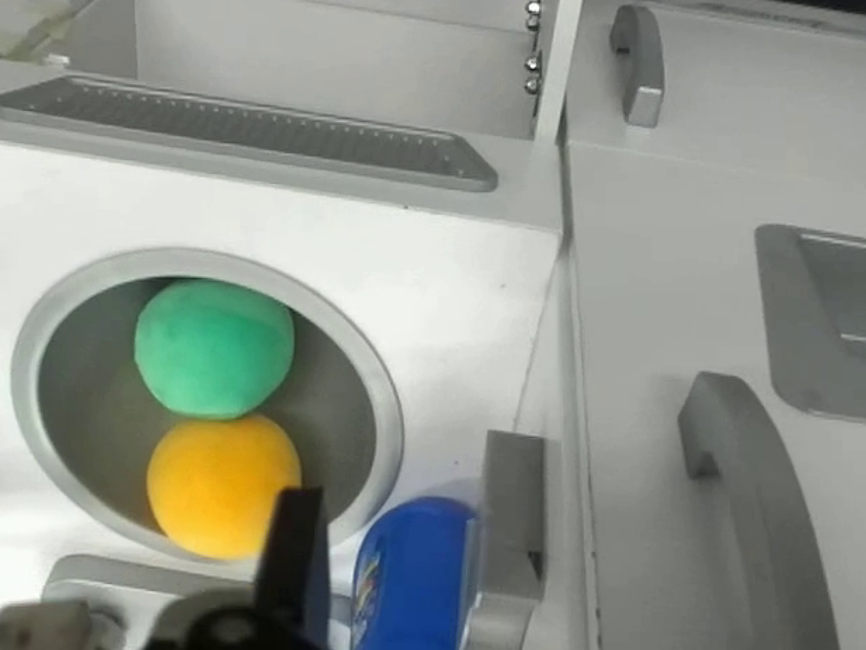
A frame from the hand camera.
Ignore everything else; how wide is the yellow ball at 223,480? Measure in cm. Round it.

6 centimetres

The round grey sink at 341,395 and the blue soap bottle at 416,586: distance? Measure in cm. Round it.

9 centimetres

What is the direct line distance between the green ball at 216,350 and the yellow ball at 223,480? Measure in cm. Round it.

6 centimetres

